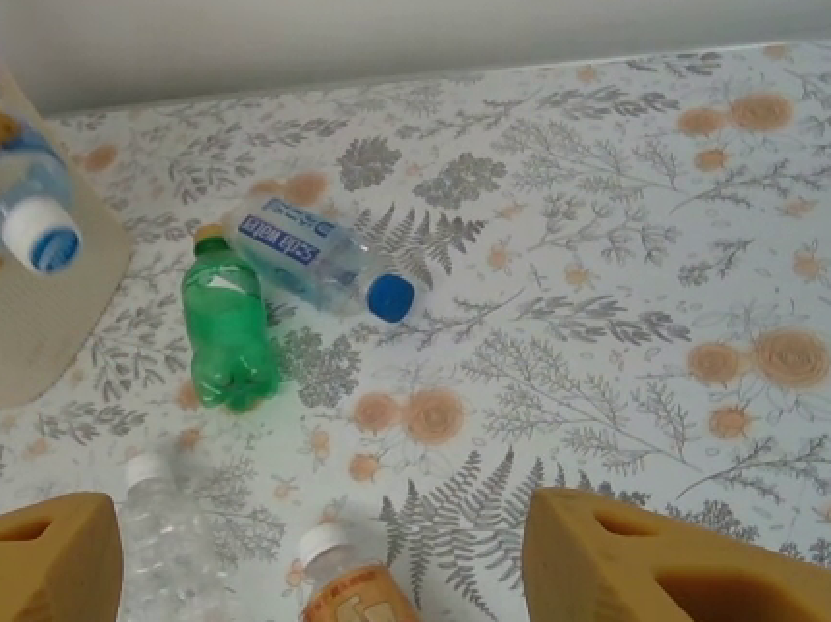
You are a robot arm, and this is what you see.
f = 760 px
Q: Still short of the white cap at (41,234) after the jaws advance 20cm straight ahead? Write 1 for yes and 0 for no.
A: 1
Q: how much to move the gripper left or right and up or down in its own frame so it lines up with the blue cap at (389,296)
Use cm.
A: Shift 5cm right and 19cm down.
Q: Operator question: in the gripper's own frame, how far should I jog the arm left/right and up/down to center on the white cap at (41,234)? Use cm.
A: Shift 13cm left and 7cm down.
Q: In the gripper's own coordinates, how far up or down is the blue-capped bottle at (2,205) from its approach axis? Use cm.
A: Move 7cm down.
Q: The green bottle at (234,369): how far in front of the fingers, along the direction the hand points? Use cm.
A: 36cm or so.
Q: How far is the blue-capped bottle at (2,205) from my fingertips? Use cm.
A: roughly 30cm
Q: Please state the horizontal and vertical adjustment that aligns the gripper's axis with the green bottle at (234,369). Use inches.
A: Move the gripper 2in left and 9in down.
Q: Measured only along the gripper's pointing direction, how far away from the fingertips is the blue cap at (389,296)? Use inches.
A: Approx. 15in.
